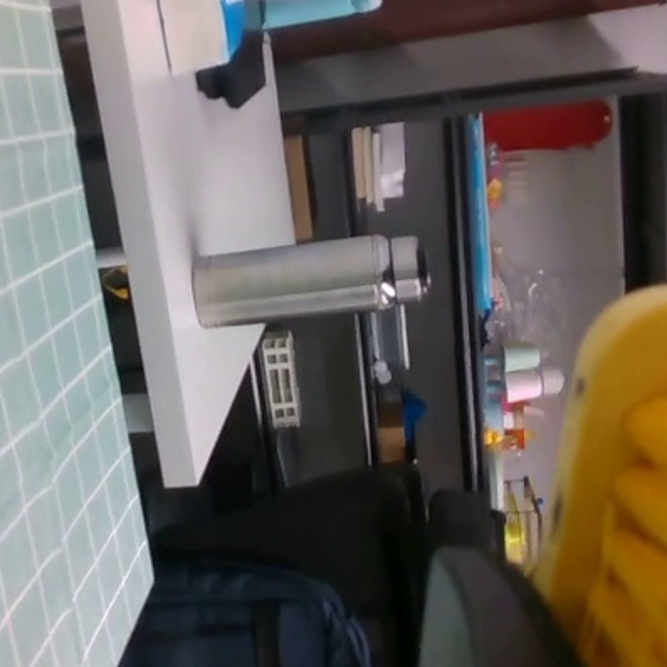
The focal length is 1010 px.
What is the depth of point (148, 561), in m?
0.79
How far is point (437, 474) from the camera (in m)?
2.72
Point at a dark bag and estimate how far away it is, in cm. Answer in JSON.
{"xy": [241, 657], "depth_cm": 155.9}
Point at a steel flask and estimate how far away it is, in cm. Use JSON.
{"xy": [309, 279], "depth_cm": 103.9}
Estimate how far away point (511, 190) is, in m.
2.65
